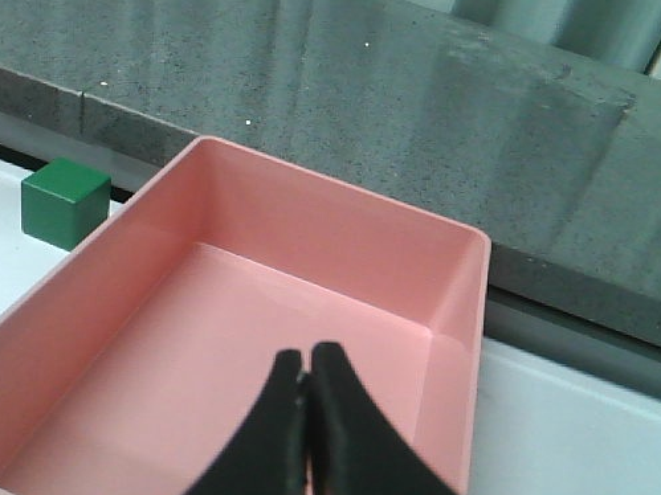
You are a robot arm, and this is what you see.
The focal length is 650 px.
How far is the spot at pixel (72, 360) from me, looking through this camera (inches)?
15.8 inches.
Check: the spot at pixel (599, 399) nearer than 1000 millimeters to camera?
Yep.
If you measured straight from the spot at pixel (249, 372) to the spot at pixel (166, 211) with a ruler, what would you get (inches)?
5.2 inches.
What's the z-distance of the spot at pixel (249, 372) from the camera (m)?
0.459 meters.
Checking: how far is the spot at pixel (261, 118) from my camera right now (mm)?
576 millimeters.
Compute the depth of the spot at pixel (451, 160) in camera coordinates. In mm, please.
607 millimeters.
